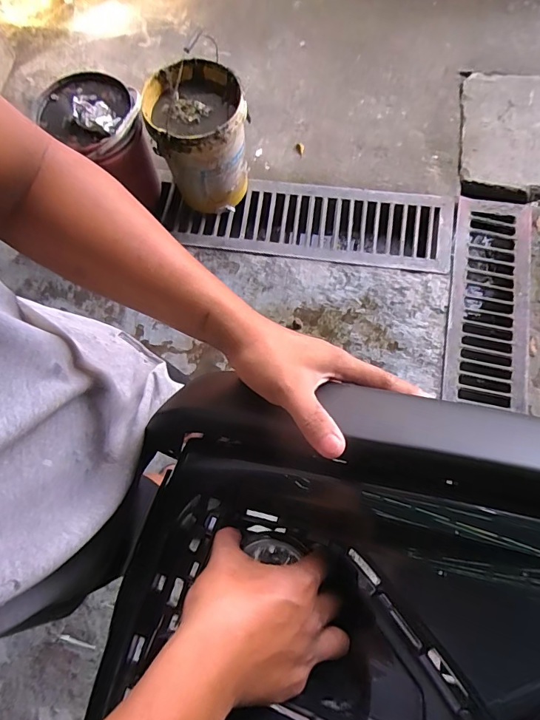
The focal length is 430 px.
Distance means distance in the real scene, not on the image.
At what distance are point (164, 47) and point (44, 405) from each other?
237.2cm

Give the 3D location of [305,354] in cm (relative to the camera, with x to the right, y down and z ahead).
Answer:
(2.8, -0.4, 34.4)

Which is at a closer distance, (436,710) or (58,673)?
(436,710)

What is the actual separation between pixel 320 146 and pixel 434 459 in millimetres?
1742

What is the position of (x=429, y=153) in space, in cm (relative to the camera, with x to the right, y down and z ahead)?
(62.3, -80.8, 166.3)

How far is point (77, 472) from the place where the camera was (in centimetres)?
38.1

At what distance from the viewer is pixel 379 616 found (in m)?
0.323

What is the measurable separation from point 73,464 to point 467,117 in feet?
6.430

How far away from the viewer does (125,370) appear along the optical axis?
0.560m

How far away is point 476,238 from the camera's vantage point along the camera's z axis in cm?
156.1

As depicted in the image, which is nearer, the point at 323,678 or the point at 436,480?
the point at 436,480

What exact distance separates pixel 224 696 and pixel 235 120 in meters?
1.387

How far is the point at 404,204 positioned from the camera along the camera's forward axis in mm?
1596

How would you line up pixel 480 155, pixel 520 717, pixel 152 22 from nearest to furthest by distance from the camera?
pixel 520 717 < pixel 480 155 < pixel 152 22

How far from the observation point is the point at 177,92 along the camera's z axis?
1.394 meters

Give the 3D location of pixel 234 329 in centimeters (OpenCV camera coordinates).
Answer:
(-2.9, -2.5, 34.7)

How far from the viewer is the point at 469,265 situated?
5.023ft

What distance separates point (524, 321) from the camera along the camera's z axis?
4.754 ft

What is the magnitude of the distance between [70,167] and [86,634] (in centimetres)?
135.7

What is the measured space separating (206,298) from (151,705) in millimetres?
274

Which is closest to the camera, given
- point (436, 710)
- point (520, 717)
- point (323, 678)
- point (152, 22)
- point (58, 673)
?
point (520, 717)

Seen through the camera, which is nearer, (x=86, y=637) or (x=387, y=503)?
(x=387, y=503)

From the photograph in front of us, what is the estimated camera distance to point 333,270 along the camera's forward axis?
4.942ft
